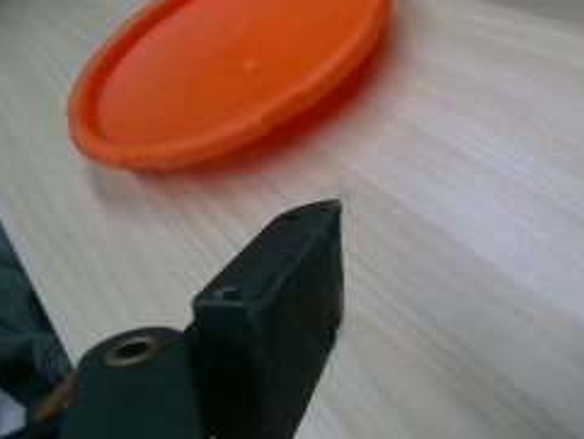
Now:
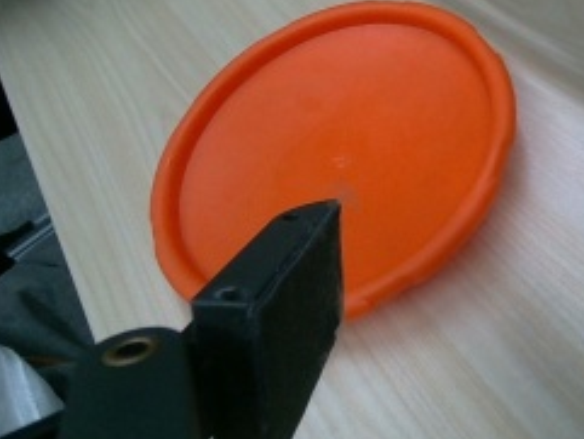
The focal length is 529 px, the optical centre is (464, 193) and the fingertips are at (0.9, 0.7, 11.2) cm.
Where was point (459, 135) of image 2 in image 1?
[348, 21]
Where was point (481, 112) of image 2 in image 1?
[366, 2]
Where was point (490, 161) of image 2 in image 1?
[367, 20]
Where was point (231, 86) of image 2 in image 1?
[143, 28]
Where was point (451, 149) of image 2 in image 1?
[342, 32]
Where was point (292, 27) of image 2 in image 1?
out of view
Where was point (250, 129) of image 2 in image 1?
[163, 55]
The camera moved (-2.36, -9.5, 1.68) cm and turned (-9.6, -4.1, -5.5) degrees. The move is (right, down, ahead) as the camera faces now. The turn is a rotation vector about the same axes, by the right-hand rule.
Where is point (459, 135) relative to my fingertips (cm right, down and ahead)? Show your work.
Same point in image 1: (348, 21)
Lens distortion: small
Without the rotation = (348, 21) rotated by (9.6, 4.1, 5.5) degrees = (402, -90)
Disparity in y = -90 − 135 = -225 px
Pixels from centre = -90 − 193 = -283 px
Depth = (focal length × move down − pixels from centre × move ahead) / disparity = (529 × (-9.5) − (-283) × 1.68) / (-225) = (-5025.5 − (-475.44)) / (-225) = -4550.06 / (-225) = 20.2 cm
Right of the camera = (x − centre x) × depth / focal length = (459 − 464) × 20.2 / 529 = -0.2 cm
Down from the camera = (y − centre y) × depth / focal length = (135 − 193) × 20.2 / 529 = -2.2 cm
From the fingertips = (right, down, depth) − fingertips = (-0.2, -2.2, 20.2) − (0.9, 0.7, 11.2) = (-1.1, -2.9, 9.0) cm
If I closed now, would that point be between the fingertips? no
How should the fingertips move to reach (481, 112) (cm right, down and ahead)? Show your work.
Same point in image 1: (366, 2)
Lens distortion: small
Without the rotation = (366, 2) rotated by (9.6, 4.1, 5.5) degrees = (423, -111)
Disparity in y = -111 − 112 = -223 px
Pixels from centre = -111 − 193 = -304 px
Depth = (focal length × move down − pixels from centre × move ahead) / disparity = (529 × (-9.5) − (-304) × 1.68) / (-223) = (-5025.5 − (-510.72)) / (-223) = -4514.78 / (-223) = 20.2 cm
Right of the camera = (x − centre x) × depth / focal length = (481 − 464) × 20.2 / 529 = 0.6 cm
Down from the camera = (y − centre y) × depth / focal length = (112 − 193) × 20.2 / 529 = -3.1 cm
From the fingertips = (right, down, depth) − fingertips = (0.6, -3.1, 20.2) − (0.9, 0.7, 11.2) = (-0.3, -3.8, 9.0) cm
If I closed now, would that point be between the fingertips? no
